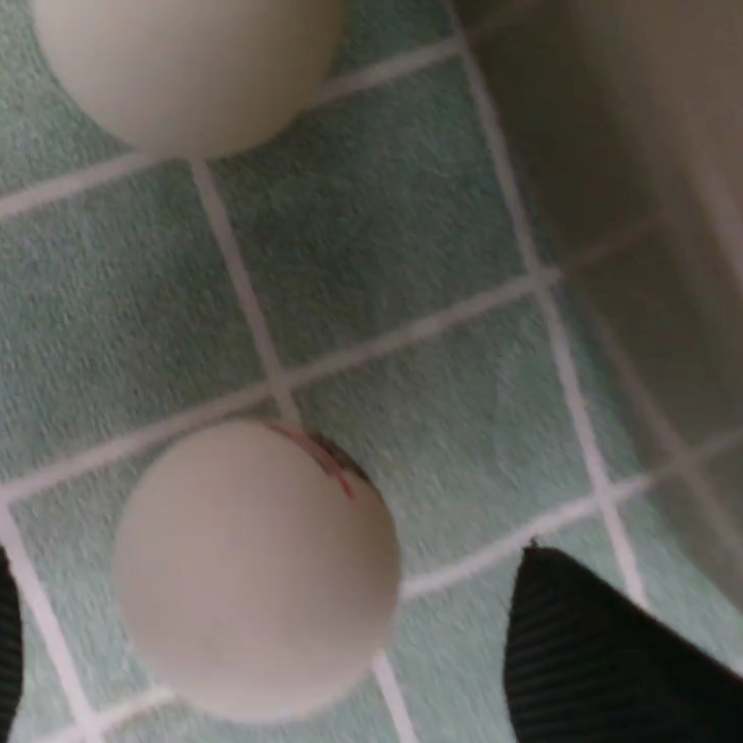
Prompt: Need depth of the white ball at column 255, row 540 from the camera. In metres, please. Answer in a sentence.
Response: The z-distance from the camera to the white ball at column 255, row 540 is 0.12 m.

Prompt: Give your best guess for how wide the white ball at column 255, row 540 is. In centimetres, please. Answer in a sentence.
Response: A grasp on the white ball at column 255, row 540 requires a jaw opening of about 4 cm.

